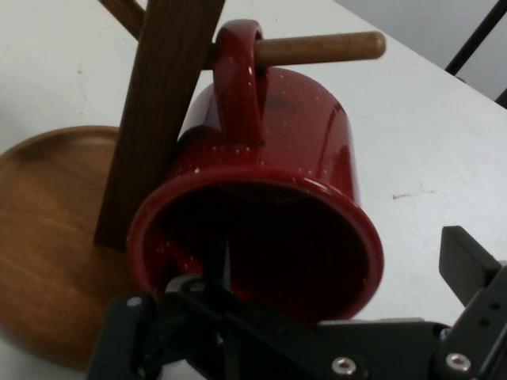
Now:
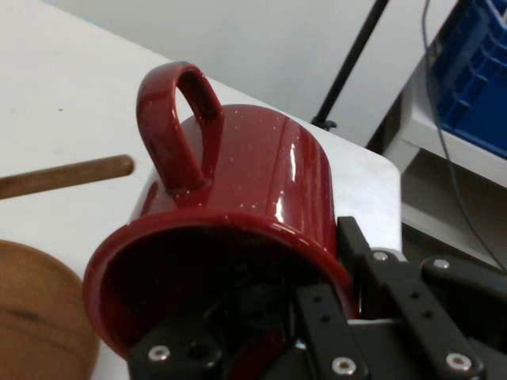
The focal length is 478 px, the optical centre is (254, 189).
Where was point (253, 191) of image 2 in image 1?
moved
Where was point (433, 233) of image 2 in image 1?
out of view
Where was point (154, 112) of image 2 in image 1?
moved
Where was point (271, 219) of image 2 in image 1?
moved
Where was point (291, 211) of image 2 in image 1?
moved
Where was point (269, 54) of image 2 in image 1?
out of view
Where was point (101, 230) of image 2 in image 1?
hidden
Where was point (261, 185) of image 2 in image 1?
moved
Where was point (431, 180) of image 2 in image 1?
out of view
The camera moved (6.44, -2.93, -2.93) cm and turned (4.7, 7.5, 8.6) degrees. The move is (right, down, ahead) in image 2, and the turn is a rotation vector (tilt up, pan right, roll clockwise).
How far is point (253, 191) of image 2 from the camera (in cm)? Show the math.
Same point in image 1: it moved, so can't triangulate
Estimated depth: about 14.6 cm
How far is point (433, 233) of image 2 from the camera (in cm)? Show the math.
Same point in image 1: out of view, so can't triangulate
Estimated depth: about 132.0 cm
